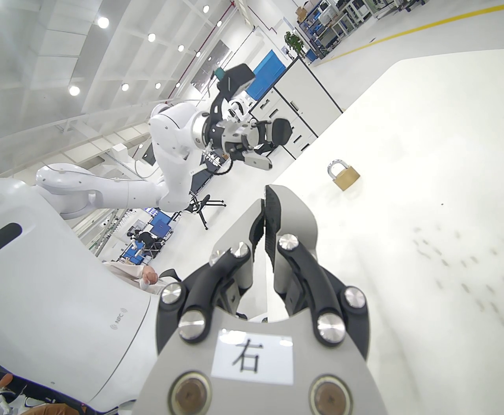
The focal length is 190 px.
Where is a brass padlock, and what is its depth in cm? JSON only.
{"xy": [347, 176], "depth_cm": 35.7}
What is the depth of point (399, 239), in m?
0.225
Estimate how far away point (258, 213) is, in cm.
10.7
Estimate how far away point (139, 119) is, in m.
5.377
